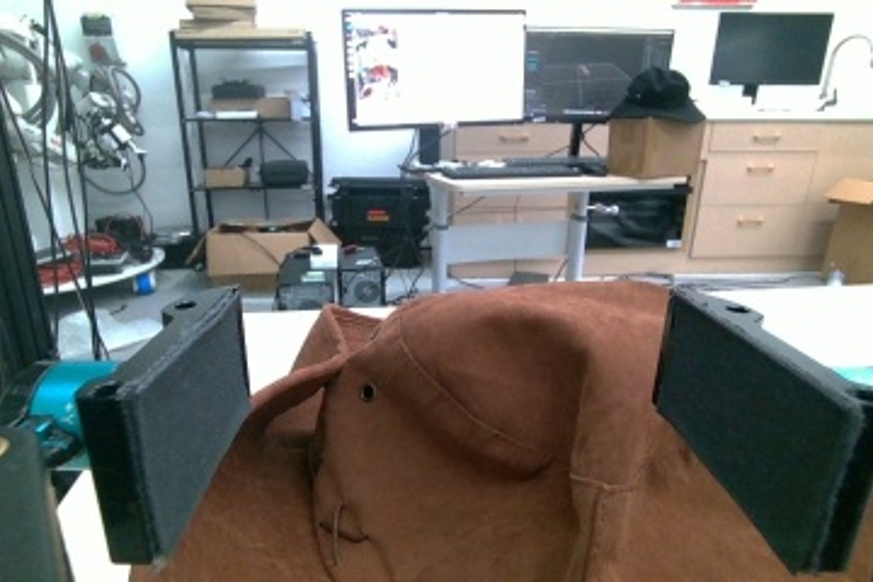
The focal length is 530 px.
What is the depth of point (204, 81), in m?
3.162
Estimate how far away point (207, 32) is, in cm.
277.5
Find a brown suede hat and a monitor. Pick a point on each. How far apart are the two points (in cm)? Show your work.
Brown suede hat: pixel (459, 452), depth ~ 19.2 cm
Monitor: pixel (769, 42), depth ~ 299.5 cm
Gap across the image ~ 257.3 cm
Depth gap = 299.5 - 19.2 = 280.3 cm
Distance = sqrt(gap across the image**2 + depth gap**2) = sqrt(257.3**2 + 280.3**2) = 380.5 cm
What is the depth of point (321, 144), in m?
3.242
